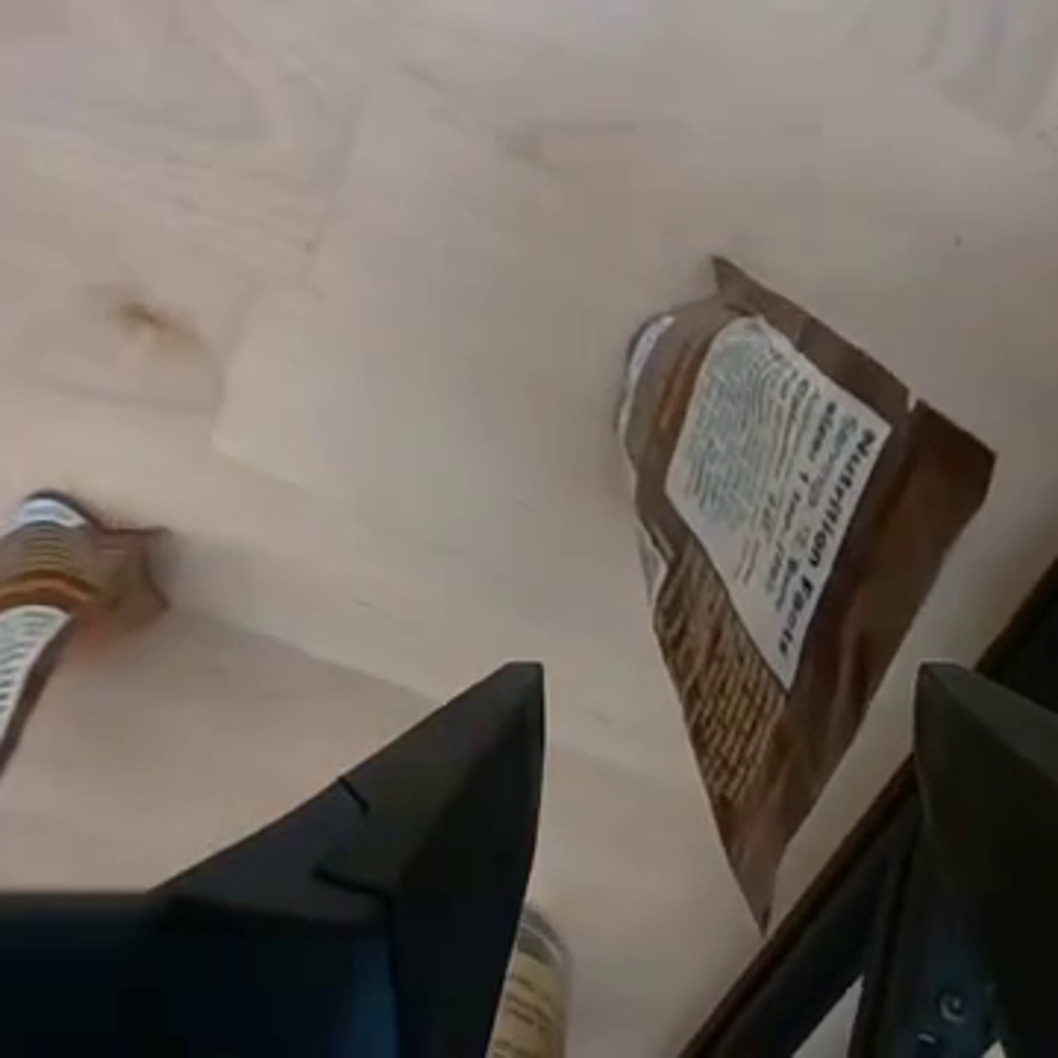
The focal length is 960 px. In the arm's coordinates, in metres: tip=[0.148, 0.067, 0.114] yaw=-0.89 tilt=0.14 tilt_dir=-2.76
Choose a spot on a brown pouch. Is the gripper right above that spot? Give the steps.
Brown pouch: pixel (789, 559)
Where the gripper would land: (720, 516)
Error right in the picture: about 0.009 m
Error up in the picture: about 0.003 m
Picture right, in the arm's axes = (cos(yaw), sin(yaw)) = (cos(-0.89), sin(-0.89)) = (0.629, -0.777)
Picture up, in the arm's axes = (-sin(yaw), cos(yaw)) = (0.777, 0.629)
Move = error right * picture right + error up * picture up = 0.009 * (0.629, -0.777) + 0.003 * (0.777, 0.629) = (0.008, -0.005) m
Target = tip + move = (0.148, 0.067) + (0.008, -0.005) = (0.156, 0.062) m
Distance to move = sqrt(0.008^2 + (-0.005)^2) = 0.009 m
Lined up (within 0.02 m)? 0.009 < 0.02, so yes
